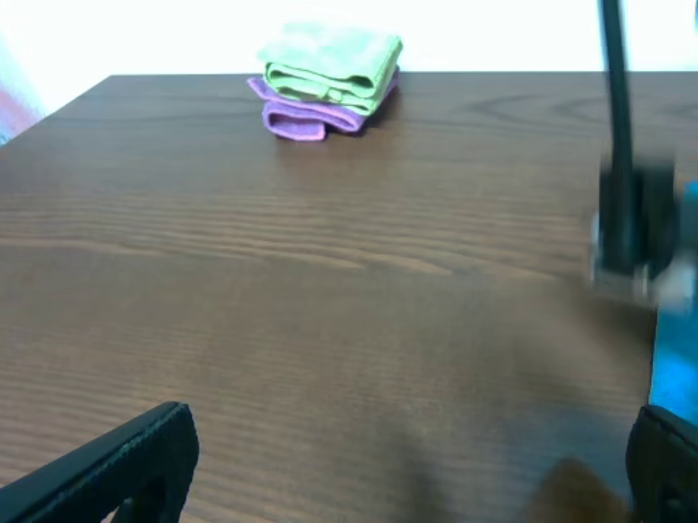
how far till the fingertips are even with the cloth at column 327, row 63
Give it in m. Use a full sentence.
Only counting the approach direction, the cloth at column 327, row 63 is forward of the fingertip plane by 0.415 metres.
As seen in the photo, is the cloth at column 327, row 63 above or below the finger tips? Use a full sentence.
In the photo, the cloth at column 327, row 63 is above the finger tips.
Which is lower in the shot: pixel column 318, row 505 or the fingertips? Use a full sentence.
In the shot, pixel column 318, row 505 appears lower than the fingertips.
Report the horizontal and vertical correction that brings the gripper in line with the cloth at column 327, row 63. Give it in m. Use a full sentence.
The alignment correction needed for the cloth at column 327, row 63 in the tool frame is 0.076 metres to the left and 0.046 metres up.
